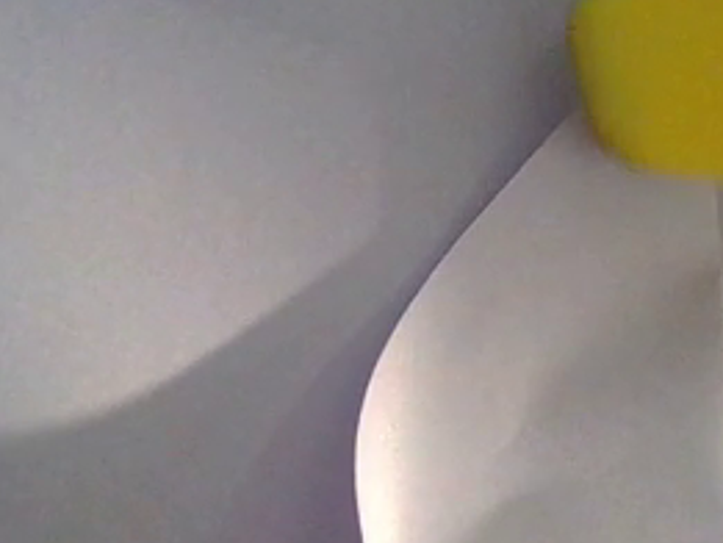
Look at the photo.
Q1. Please tell me the depth of the sheet @ 12,159 as seen from the camera.
A. 140 millimeters
B. 59 millimeters
C. 91 millimeters
A1. C.

Q2. distance camera point 78,198
A. 92 millimeters
B. 59 millimeters
A2. A.

Q3. Can you tell how far point 682,189 is from the camera?
A. 78 millimeters
B. 110 millimeters
C. 55 millimeters
A3. B.

Q4. Depth of point 414,18 from the viewer?
A. 46 millimeters
B. 70 millimeters
C. 106 millimeters
A4. C.

Q5. how far is it the sheet @ 12,159 to point 682,189
A. 64 millimeters
B. 126 millimeters
A5. A.

Q6. Estimate how far from the lens point 92,26 is.
A. 95 millimeters
B. 142 millimeters
C. 318 millimeters
D. 213 millimeters
A6. A.

Q7. If I'm looking through this camera, how far away is point 405,34?
A. 65 millimeters
B. 105 millimeters
A7. B.

